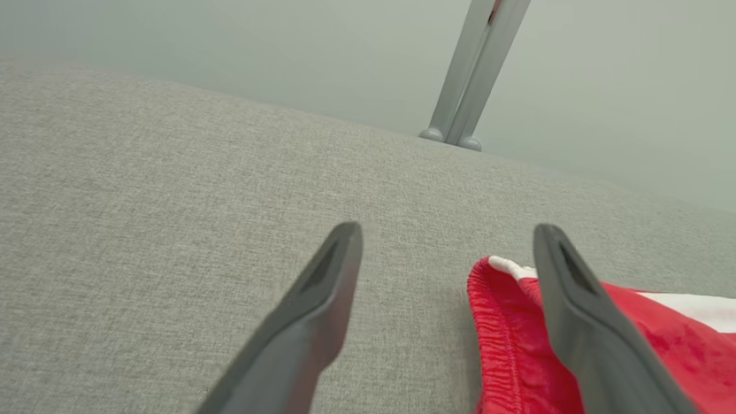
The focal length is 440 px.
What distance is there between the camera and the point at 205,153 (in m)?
0.289

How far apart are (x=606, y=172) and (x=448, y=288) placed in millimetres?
640

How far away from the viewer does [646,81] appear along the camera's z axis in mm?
625

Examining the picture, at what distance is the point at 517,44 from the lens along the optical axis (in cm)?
60.7

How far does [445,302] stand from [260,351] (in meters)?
0.169

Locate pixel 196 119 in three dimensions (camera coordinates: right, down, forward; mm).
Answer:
(-118, -62, 323)

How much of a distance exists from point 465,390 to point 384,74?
539mm

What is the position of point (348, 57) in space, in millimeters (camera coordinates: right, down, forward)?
(-24, -217, 637)

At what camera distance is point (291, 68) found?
0.650 meters

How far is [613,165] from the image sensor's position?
0.721 meters

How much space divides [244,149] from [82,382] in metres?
0.171

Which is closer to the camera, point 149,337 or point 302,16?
point 149,337

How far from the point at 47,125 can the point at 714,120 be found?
878 mm

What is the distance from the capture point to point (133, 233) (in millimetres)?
224

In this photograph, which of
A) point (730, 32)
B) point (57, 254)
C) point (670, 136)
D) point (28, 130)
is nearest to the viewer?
point (57, 254)

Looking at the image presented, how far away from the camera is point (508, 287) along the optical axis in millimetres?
200

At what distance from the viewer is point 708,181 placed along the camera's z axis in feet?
2.395

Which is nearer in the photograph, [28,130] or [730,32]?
[28,130]

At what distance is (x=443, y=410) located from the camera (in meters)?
0.181

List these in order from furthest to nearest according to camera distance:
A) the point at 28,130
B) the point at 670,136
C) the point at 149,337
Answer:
the point at 670,136
the point at 28,130
the point at 149,337

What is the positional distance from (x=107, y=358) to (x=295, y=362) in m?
0.140

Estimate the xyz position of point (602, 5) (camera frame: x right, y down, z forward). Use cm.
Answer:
(33.2, -28.8, 56.4)

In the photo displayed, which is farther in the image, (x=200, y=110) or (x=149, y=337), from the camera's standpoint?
(x=200, y=110)
